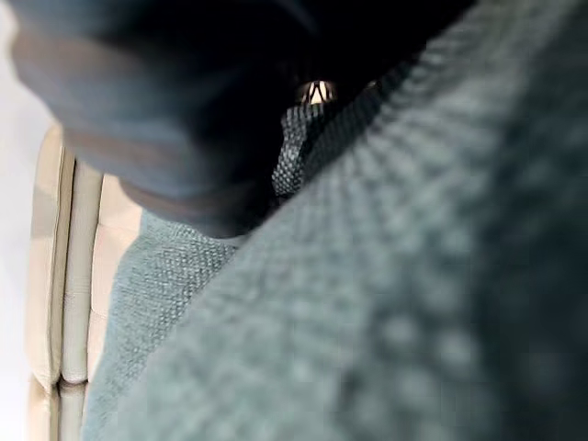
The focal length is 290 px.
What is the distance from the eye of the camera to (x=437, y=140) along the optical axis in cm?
9.1

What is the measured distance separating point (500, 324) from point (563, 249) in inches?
0.82

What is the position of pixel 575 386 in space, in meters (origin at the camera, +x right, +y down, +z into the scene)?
(0.053, 0.027, 0.050)

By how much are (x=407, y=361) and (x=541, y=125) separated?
0.231 feet

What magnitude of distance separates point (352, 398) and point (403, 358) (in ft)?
0.049

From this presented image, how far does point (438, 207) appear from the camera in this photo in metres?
0.080

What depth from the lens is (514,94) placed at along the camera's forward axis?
82 mm

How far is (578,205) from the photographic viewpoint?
62 millimetres

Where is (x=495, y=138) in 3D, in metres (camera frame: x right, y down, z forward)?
(0.061, -0.027, 0.081)

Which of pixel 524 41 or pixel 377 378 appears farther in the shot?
pixel 524 41

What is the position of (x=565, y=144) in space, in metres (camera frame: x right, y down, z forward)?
(0.069, -0.022, 0.069)

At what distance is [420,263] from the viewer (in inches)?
2.95

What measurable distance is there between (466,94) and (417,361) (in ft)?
0.184

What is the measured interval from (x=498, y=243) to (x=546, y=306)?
0.65 inches

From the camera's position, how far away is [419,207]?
0.272ft

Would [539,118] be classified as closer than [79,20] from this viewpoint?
No

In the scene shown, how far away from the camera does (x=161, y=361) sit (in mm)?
61

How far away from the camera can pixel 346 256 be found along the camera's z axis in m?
0.086

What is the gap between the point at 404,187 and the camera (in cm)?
8.9

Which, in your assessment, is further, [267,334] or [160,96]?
[267,334]

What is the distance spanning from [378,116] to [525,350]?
57 mm
